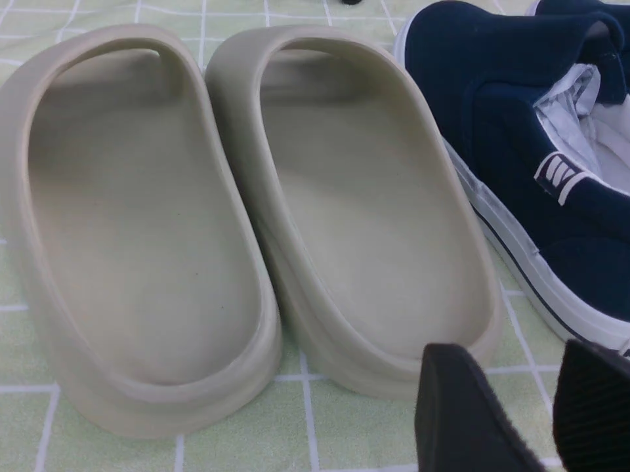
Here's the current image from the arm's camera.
> Give me the range from the camera to point (x=304, y=280).
1. 1699 mm 2. 448 mm 3. 230 mm 4. 872 mm
3. 230 mm
> Quick sanity check: point (x=143, y=64) more than 100 mm out from the camera?
1. Yes 2. No
1. Yes
> Give the depth of point (x=146, y=226) relative to the camera.
1. 264 mm 2. 533 mm
1. 264 mm
> What is the depth value of point (x=224, y=208)?
1. 443 mm 2. 252 mm 3. 143 mm 4. 81 mm
2. 252 mm
